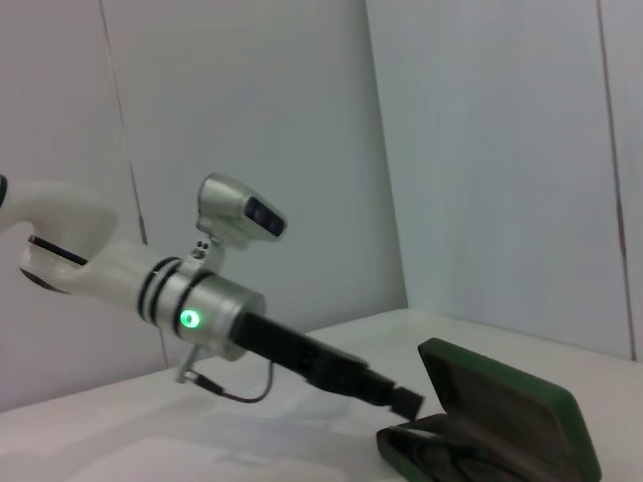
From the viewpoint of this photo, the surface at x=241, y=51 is 866 mm away.
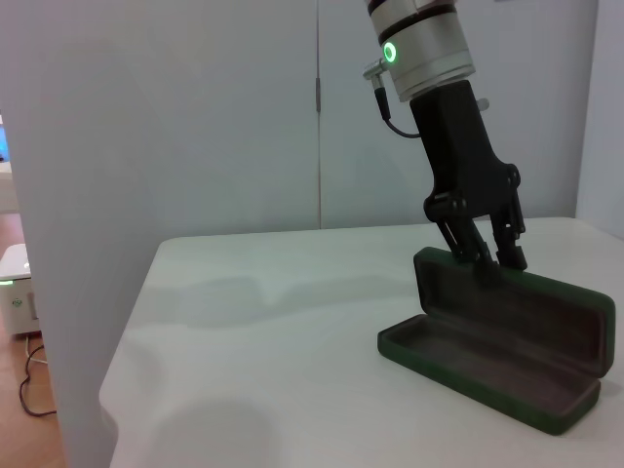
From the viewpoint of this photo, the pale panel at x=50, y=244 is 762 mm away.
